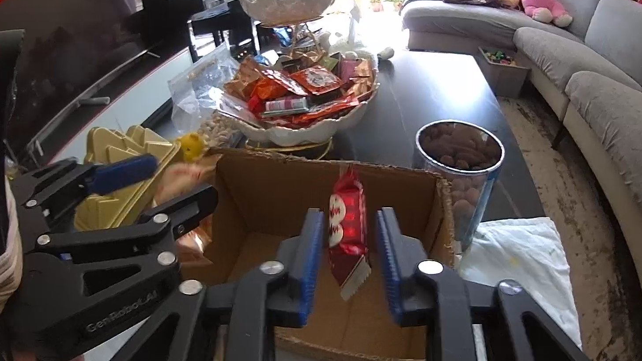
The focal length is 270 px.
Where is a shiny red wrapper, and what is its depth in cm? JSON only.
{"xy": [349, 266], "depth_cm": 10.6}
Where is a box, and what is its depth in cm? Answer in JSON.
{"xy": [356, 333], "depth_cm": 23.2}
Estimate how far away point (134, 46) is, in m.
1.280
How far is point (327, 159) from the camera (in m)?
0.467
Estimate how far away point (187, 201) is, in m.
0.117
